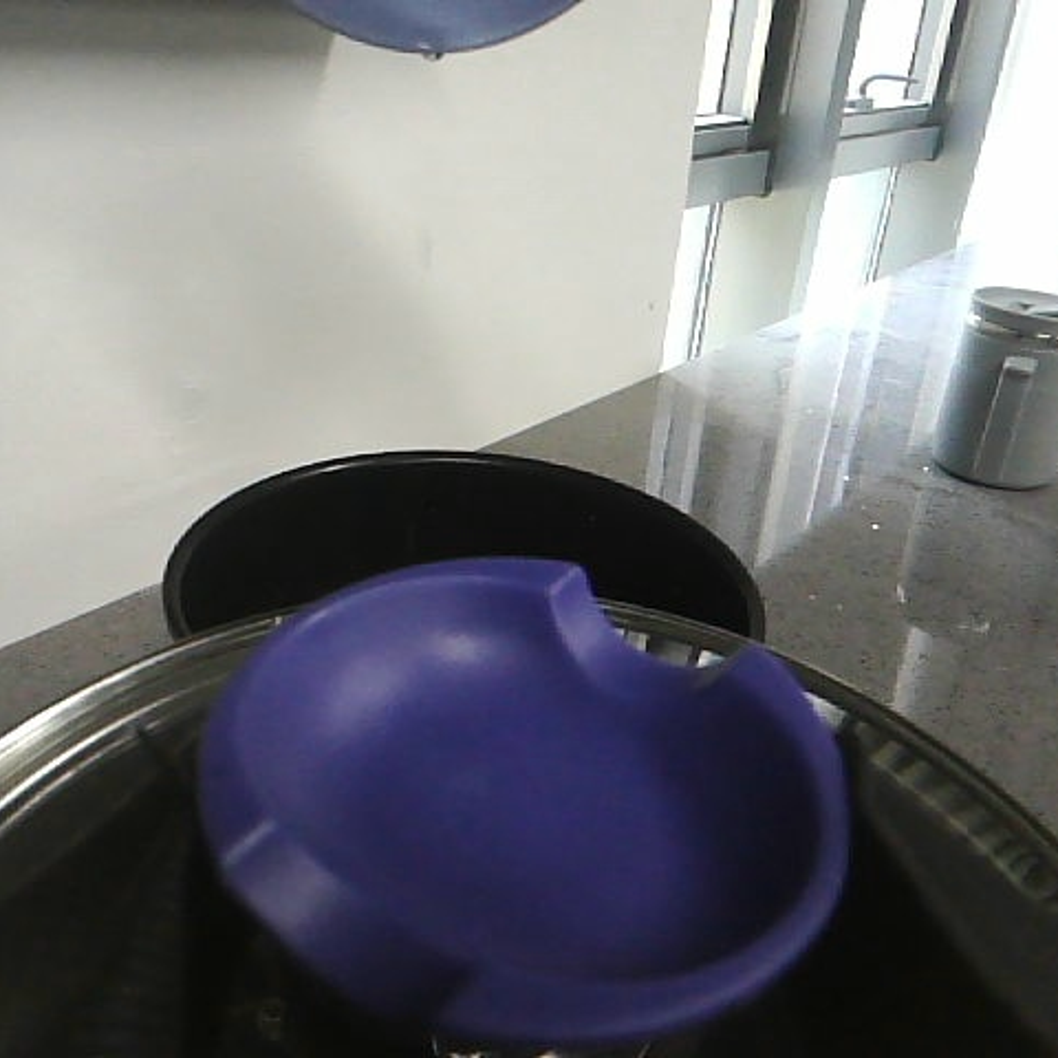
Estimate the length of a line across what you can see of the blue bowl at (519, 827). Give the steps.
Actual size ≈ 5.9 cm
Opposite edges: (201, 802), (845, 802)
Size in the image = 845 - 201 = 644 px
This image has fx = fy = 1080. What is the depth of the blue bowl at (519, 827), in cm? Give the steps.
Depth = focal length × actual size / size in the image = 1080 × 5.9 / 644 = 9.9 cm
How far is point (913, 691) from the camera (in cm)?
53.3
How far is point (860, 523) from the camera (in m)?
0.699
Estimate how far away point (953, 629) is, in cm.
59.0
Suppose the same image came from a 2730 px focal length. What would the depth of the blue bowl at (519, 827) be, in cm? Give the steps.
Depth = focal length × actual size / size in the image = 2730 × 5.9 / 644 = 25.0 cm
